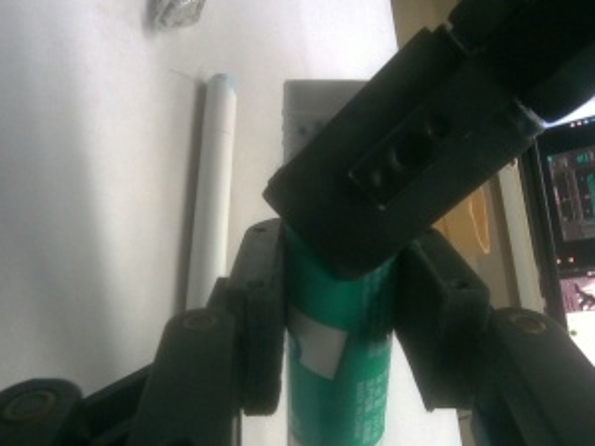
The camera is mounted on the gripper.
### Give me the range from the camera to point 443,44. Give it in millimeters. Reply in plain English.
The camera is separated from point 443,44 by 58 millimeters.

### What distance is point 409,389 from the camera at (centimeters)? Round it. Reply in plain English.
In this image, the depth of point 409,389 is roughly 36 centimeters.

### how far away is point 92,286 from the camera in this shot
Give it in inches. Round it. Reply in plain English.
The camera sees point 92,286 at a depth of 5 inches.

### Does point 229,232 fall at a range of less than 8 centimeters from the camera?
No.

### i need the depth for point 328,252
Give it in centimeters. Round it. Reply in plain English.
The camera is separated from point 328,252 by 6 centimeters.

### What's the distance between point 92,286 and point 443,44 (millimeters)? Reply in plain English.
Taking depth into account, point 92,286 and point 443,44 are 109 millimeters apart.

